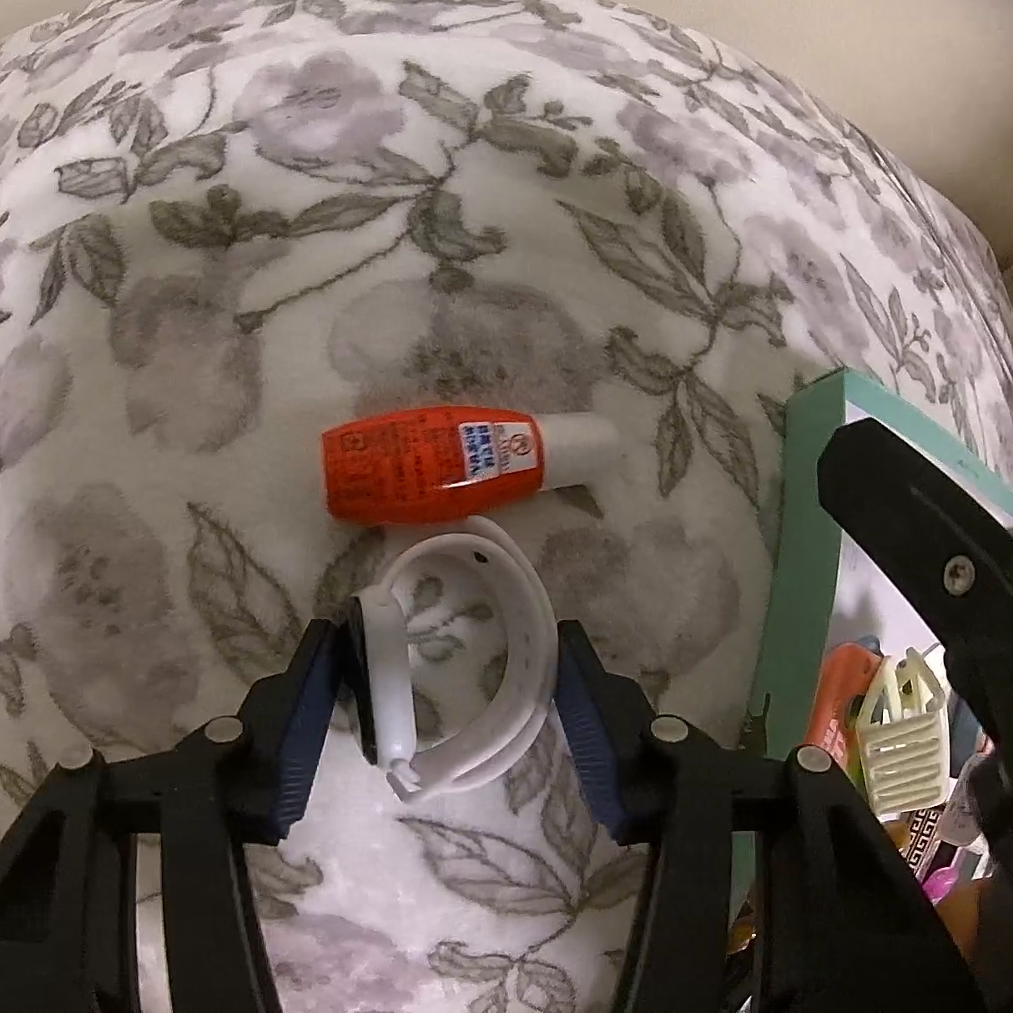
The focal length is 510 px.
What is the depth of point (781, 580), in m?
0.112
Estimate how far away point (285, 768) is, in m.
0.070
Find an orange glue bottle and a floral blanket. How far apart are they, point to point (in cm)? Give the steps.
Orange glue bottle: at (430, 465), depth ≈ 9.6 cm
Floral blanket: at (83, 303), depth ≈ 10.9 cm
Offset across the image ≈ 10.8 cm
Depth offset = 10.9 − 9.6 = 1.3 cm
Straight-line distance = √(offset across the image² + depth offset²) = √(10.8² + 1.3²) = 10.9 cm
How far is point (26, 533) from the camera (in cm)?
9.8
